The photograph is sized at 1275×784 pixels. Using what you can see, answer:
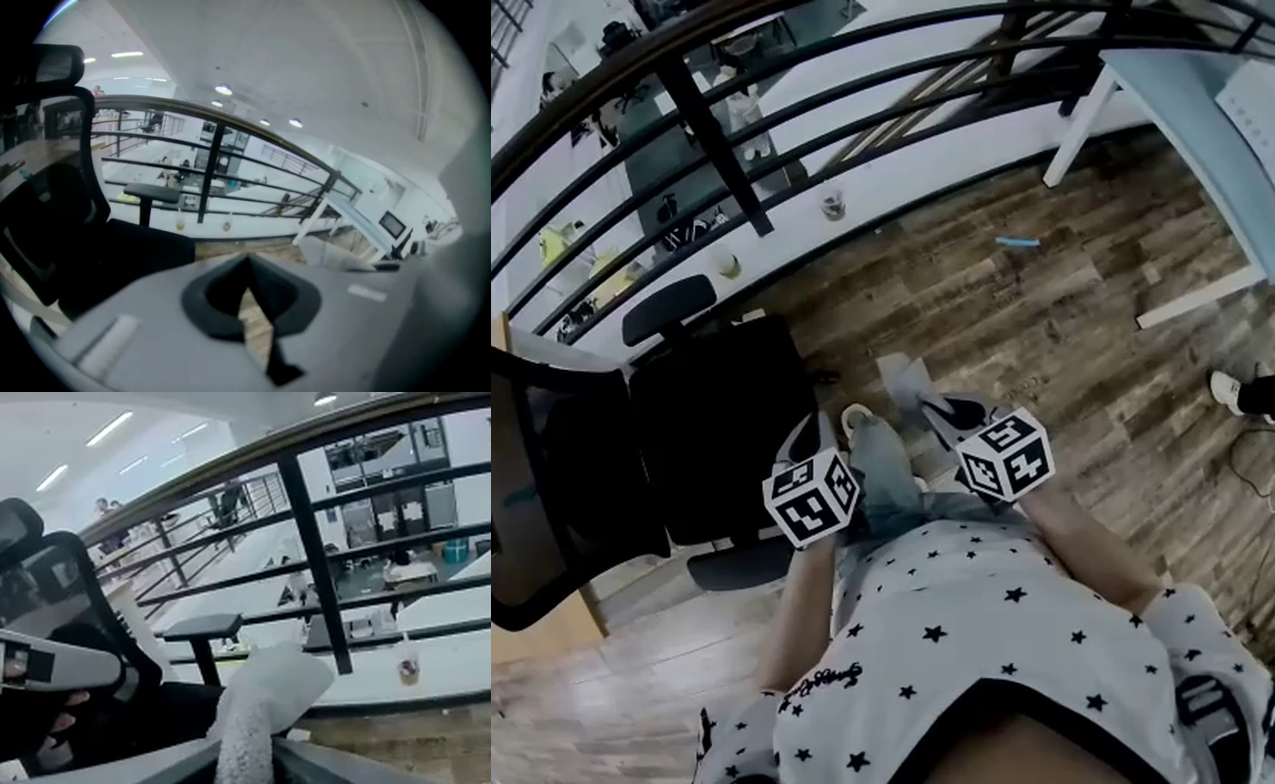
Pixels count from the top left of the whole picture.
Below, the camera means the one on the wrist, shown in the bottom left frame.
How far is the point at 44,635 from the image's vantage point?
0.60 metres

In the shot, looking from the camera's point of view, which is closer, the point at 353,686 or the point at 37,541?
the point at 37,541

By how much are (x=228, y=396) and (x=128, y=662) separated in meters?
4.26

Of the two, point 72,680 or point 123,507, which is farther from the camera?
point 123,507

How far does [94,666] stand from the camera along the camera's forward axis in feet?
0.57

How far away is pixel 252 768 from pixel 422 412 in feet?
2.71

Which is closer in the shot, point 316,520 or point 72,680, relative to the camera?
point 72,680

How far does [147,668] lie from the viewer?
796 mm

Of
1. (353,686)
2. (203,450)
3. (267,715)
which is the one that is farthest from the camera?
(203,450)

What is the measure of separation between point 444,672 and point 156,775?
3.643ft

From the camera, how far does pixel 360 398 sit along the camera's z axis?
4.64 m

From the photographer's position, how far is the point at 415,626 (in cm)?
91.9

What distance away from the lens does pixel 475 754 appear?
617mm

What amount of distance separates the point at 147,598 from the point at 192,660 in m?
0.37

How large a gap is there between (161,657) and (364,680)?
815 millimetres

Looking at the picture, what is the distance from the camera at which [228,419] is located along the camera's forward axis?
13.655 ft

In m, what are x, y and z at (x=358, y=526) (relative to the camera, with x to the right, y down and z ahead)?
(2.536, -1.414, 5.885)

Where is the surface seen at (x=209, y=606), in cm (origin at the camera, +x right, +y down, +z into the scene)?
(-35.9, 17.8, 268.2)

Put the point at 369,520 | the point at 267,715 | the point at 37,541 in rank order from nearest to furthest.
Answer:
the point at 267,715 < the point at 37,541 < the point at 369,520

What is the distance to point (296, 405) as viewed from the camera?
4871 millimetres

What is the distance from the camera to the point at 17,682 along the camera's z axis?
0.430ft

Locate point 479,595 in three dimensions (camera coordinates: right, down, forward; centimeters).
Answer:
(84.8, 1.7, 82.3)

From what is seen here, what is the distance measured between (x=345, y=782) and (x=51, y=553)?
85.6 cm
